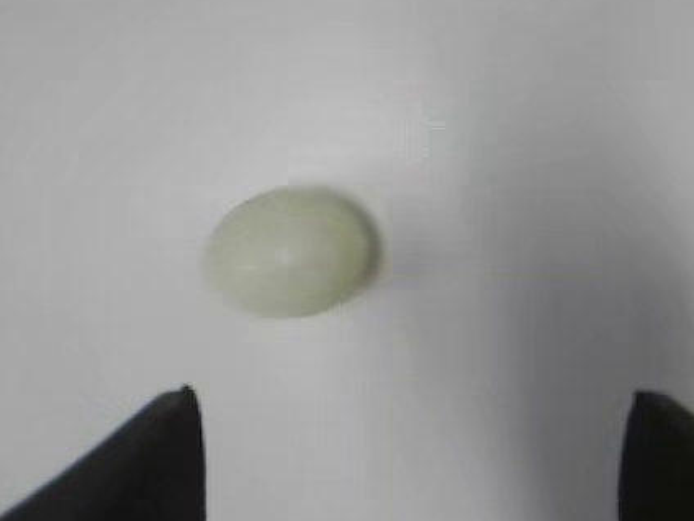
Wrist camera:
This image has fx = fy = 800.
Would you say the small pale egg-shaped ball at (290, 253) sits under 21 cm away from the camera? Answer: no
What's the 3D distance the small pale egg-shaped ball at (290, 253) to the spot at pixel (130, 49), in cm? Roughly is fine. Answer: 11 cm or so.
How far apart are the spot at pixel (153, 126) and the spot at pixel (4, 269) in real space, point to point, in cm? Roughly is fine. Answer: They're about 8 cm apart.
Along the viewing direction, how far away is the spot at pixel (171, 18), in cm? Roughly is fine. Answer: That's 32 cm.
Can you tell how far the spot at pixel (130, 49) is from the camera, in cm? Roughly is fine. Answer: Estimated at 32 cm.
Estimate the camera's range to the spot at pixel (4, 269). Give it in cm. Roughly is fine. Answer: Maybe 33 cm.
